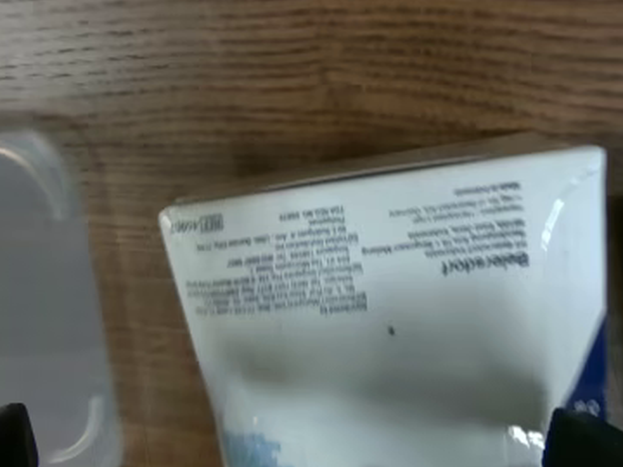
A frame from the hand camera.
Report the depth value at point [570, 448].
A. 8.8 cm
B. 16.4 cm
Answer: A
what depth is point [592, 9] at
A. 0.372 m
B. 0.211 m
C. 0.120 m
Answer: C
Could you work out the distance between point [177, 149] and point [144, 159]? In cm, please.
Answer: 1.0 cm
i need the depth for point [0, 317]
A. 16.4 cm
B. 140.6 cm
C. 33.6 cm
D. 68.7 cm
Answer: A
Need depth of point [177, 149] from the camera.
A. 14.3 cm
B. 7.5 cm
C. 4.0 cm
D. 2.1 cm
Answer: A
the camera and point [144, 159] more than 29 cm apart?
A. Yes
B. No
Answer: B
